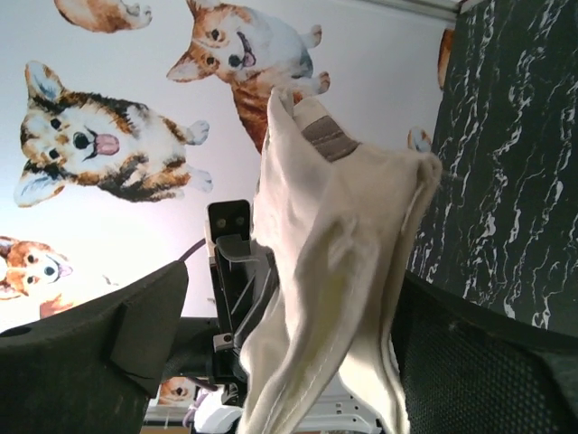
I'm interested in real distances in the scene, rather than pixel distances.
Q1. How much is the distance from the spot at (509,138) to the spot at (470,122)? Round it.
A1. 12 cm

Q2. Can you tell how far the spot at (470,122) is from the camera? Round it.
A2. 67 cm

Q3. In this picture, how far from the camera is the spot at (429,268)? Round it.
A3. 75 cm

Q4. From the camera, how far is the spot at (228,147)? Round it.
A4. 79 cm

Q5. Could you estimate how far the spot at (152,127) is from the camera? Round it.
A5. 75 cm

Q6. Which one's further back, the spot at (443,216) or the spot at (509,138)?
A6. the spot at (443,216)

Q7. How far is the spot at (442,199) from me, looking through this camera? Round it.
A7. 74 cm

